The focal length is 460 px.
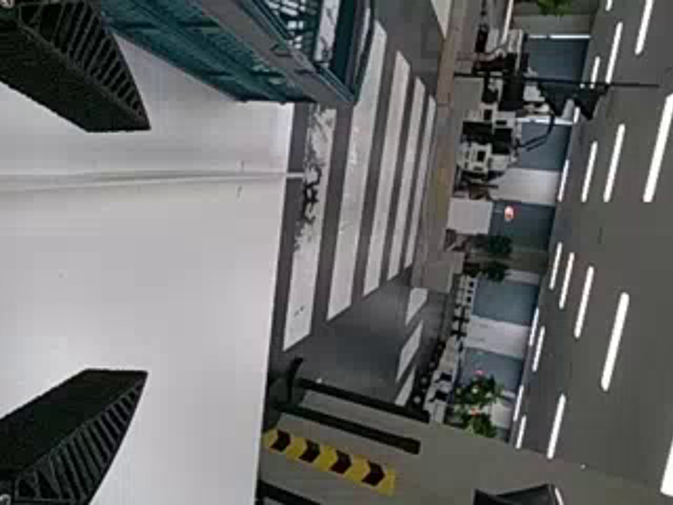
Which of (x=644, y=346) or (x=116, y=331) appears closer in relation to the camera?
(x=116, y=331)

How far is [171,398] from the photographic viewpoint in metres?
0.558

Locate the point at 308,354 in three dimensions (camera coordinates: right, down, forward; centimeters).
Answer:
(-20.5, 71.7, 320.3)

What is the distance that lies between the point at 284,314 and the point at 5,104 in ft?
8.028

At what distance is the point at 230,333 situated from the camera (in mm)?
665

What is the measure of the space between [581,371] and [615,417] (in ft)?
6.999

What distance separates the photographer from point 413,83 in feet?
15.595

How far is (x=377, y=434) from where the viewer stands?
2456 mm

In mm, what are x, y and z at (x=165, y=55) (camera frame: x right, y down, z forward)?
(-171, -197, 443)

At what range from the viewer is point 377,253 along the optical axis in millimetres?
4615

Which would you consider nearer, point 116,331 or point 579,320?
point 116,331

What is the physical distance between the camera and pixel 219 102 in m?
0.552

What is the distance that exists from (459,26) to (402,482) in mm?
5785

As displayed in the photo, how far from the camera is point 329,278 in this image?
333.1 cm

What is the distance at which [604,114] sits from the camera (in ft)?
30.265

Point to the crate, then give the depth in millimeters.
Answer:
(223, 53), 429 millimeters

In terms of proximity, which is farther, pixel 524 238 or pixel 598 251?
pixel 524 238

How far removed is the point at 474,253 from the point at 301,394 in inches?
494.96
